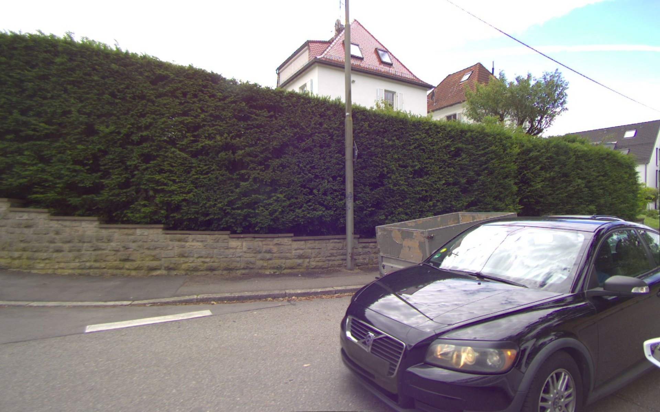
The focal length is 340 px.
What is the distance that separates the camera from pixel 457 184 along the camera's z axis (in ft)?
31.6

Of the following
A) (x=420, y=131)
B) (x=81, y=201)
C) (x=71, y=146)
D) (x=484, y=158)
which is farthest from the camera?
(x=484, y=158)

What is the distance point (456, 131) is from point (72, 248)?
9.45 meters

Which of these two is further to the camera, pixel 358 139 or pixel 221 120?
pixel 358 139

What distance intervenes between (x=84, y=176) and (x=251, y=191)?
3.12 meters

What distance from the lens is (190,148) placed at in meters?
6.70

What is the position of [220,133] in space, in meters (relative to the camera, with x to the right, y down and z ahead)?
(-2.46, -1.59, 7.41)

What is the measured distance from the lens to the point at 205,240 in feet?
22.6

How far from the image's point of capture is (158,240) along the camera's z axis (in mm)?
6701

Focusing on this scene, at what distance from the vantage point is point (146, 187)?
21.8 feet

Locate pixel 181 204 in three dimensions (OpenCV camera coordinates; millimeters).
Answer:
(-3045, -71, 6815)

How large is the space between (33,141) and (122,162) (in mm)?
1541

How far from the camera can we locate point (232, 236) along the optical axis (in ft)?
22.9

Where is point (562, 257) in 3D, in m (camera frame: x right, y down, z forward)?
(2.94, 0.60, 4.32)

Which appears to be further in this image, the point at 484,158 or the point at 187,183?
the point at 484,158

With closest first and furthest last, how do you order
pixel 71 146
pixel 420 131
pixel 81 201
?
pixel 71 146 < pixel 81 201 < pixel 420 131

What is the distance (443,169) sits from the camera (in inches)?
365

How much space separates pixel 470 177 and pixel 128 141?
8.65 meters

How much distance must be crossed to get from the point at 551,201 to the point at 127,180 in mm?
13310

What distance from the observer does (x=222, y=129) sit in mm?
6723

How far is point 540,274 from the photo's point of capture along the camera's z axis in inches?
147

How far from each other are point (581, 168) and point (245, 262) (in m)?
13.5
